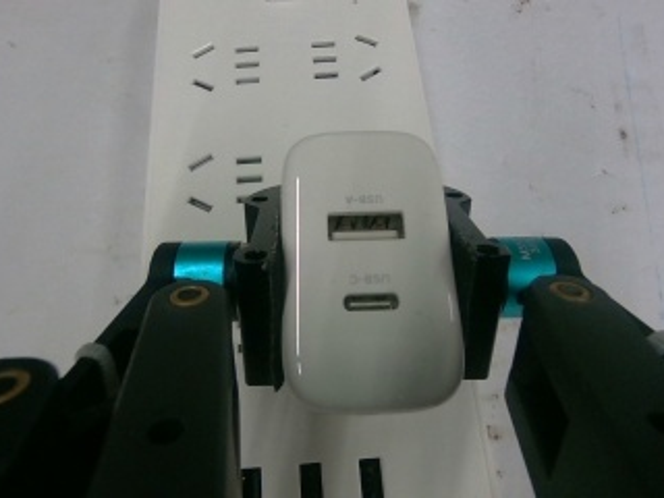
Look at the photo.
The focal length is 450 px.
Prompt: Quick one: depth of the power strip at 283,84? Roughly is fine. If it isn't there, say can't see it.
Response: 142 mm

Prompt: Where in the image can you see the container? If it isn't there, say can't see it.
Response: can't see it

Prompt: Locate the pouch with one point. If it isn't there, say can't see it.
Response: can't see it

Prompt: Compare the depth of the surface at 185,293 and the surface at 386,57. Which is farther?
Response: the surface at 386,57

